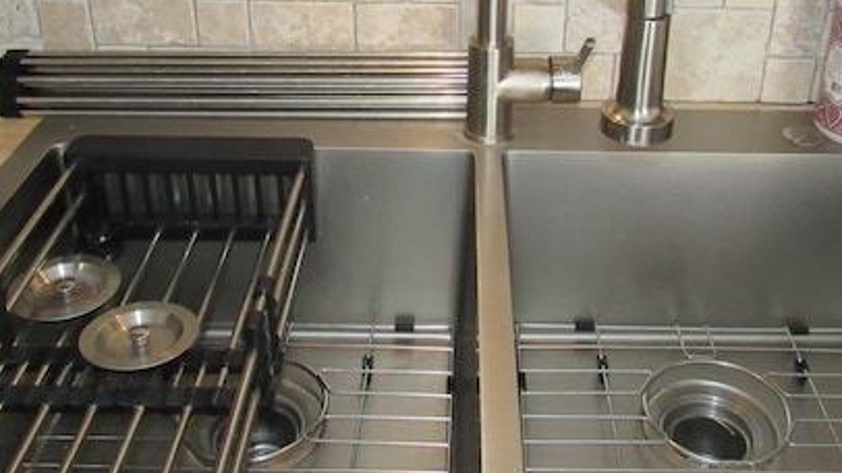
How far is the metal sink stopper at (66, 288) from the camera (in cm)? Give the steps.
Edge pixels: (11, 300), (122, 281)
Real size ≈ 11.1 cm
Size in pixels = √((122 - 11)² + (300 - 281)²) = 113 px
Focal length ≈ 930 px
Depth = focal length · real size / size in pixels = 930 · 11.1 / 113 = 91.4 cm
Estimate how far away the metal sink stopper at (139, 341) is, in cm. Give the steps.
Edge pixels: (77, 344), (200, 329)
Real size ≈ 11.7 cm
Size in pixels = √((200 - 77)² + (344 - 329)²) = 124 px
Depth = focal length · real size / size in pixels = 930 · 11.7 / 124 = 87.8 cm
